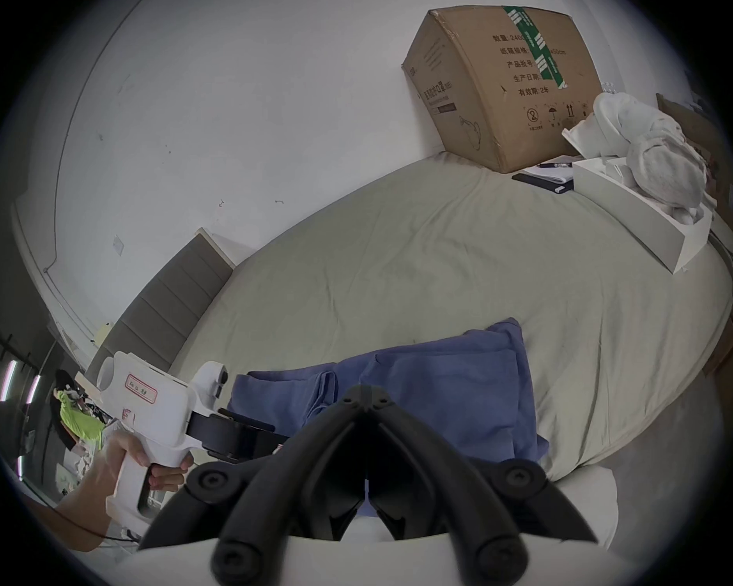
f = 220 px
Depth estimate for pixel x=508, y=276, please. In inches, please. 10.3
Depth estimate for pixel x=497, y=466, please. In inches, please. 1.9
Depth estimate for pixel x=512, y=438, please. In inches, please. 4.7
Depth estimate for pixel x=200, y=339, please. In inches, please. 28.1
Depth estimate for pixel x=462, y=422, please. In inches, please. 6.1
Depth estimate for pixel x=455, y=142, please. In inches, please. 28.2
